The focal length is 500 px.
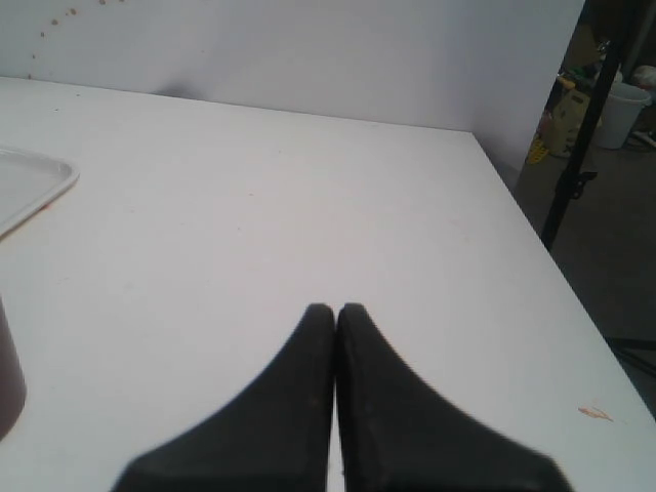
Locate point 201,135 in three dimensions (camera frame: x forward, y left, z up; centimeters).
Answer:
(63.0, 15.7, 11.2)

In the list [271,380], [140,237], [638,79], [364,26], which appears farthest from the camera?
[638,79]

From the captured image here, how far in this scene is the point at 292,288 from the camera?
406mm

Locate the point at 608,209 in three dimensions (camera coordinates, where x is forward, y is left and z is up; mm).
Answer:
(2261, -1245, 72)

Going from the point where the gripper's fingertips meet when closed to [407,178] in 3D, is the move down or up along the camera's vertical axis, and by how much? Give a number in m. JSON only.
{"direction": "up", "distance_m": 0.090}

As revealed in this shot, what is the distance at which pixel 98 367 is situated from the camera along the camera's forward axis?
320 millimetres

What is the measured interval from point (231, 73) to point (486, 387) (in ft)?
1.790

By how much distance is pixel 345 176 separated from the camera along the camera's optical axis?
58.6 cm

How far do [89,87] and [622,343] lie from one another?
142.0 cm

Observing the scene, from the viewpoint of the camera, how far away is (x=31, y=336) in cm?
33.4

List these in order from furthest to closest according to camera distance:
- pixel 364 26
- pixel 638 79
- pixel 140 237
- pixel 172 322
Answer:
pixel 638 79 > pixel 364 26 > pixel 140 237 > pixel 172 322

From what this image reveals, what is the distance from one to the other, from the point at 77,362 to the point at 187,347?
66 mm

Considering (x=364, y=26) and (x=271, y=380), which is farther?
(x=364, y=26)

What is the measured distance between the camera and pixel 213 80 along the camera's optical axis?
0.716m

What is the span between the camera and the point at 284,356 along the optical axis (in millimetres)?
90

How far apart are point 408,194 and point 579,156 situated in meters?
0.357

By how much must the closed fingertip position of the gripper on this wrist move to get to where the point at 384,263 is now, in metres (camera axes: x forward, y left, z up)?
(0.331, -0.050, 0.000)

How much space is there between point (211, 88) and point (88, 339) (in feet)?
1.547

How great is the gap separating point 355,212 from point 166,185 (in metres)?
0.195

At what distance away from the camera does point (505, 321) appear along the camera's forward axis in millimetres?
405

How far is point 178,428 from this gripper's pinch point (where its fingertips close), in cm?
20.9

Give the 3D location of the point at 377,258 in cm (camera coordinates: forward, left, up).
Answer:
(45.6, -4.5, -3.0)

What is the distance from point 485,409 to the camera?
329mm

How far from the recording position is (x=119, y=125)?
2.042ft

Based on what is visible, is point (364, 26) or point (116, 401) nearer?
point (116, 401)

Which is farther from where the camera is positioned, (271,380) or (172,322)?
(172,322)

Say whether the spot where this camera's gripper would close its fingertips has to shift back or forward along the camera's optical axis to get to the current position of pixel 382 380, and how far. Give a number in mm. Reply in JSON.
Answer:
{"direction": "back", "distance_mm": 39}
